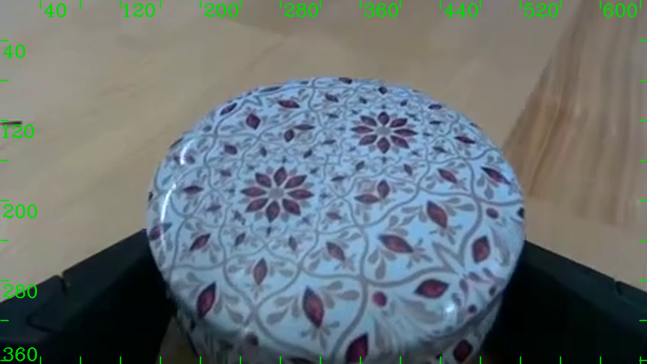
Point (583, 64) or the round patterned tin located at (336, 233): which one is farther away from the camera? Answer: Point (583, 64).
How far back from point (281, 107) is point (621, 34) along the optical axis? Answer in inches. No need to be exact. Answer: 3 in.
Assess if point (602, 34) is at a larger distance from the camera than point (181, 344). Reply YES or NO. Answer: YES.
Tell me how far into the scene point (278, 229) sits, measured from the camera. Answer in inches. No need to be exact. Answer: 3 in.
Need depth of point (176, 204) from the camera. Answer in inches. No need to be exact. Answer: 3 in.
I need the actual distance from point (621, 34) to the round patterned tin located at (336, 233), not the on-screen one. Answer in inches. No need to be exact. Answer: 6 in.
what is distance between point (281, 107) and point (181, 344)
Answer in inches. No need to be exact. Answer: 2 in.
